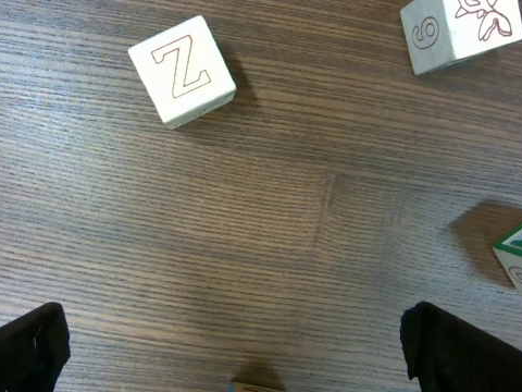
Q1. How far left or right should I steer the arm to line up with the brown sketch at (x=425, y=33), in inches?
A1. right: 3.1

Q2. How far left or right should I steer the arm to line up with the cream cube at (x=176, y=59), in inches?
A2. left: 0.9

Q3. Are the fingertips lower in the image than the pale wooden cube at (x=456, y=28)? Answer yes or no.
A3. Yes

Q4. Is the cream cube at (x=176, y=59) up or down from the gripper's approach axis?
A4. up

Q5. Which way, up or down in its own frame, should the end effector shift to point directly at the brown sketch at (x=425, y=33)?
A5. up

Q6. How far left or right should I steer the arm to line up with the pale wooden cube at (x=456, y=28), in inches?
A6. right: 3.3

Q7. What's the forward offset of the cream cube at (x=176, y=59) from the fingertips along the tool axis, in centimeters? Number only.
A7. 6.9

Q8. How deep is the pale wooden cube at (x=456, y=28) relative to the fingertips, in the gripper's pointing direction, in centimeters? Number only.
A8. 8.1

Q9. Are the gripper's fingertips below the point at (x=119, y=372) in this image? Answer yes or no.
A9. No

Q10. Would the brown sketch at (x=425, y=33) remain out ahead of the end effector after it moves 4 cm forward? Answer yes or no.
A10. Yes

